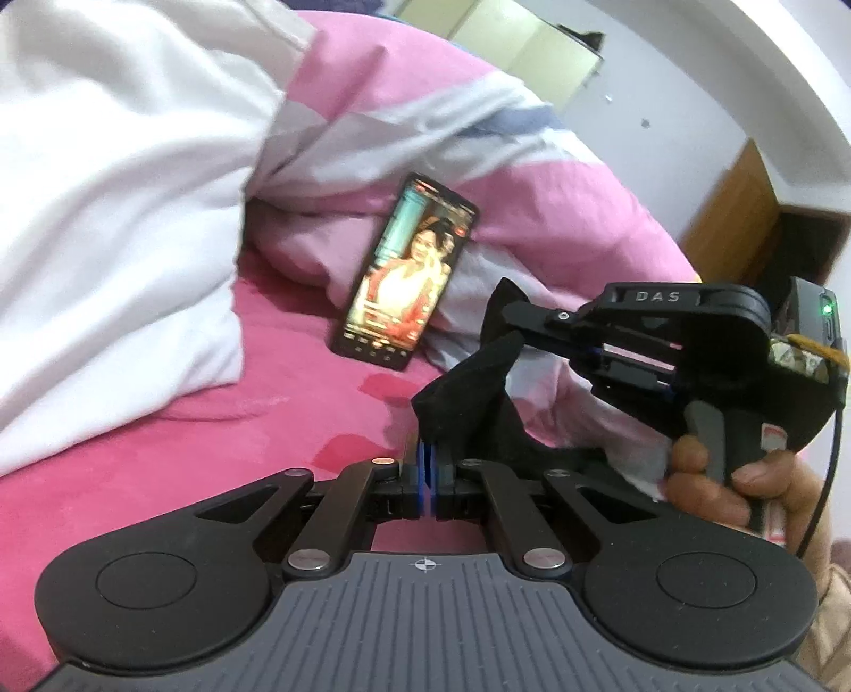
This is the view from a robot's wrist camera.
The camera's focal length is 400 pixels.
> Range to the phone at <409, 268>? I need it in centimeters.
The distance between the lens and the phone at <409, 268> is 30.7 cm.
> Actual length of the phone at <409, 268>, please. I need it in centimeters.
Judging from the image, the phone at <409, 268> is about 15.4 cm long.
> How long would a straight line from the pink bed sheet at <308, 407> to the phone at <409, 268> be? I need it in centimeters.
The distance separating the pink bed sheet at <308, 407> and the phone at <409, 268> is roughly 13.8 cm.
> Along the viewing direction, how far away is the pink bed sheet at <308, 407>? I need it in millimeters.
Along the camera's viewing axis, the pink bed sheet at <308, 407> is 231 mm out.
